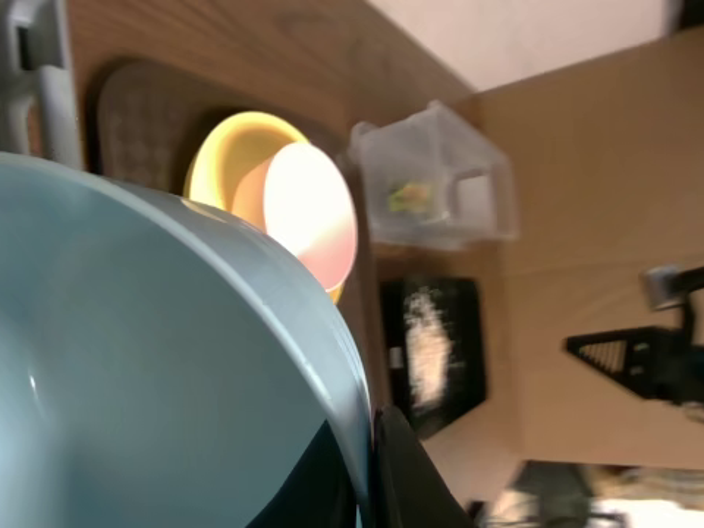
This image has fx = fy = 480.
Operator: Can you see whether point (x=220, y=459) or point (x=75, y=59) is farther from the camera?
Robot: Point (x=75, y=59) is the more distant one.
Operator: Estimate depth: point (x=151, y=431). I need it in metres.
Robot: Its depth is about 0.128 m.
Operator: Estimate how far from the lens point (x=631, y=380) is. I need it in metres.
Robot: About 0.421 m from the camera.
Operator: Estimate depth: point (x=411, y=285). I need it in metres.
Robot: Its depth is about 0.626 m.
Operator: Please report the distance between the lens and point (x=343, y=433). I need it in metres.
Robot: Maybe 0.071 m.
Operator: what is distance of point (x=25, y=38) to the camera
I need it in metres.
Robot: About 0.184 m.
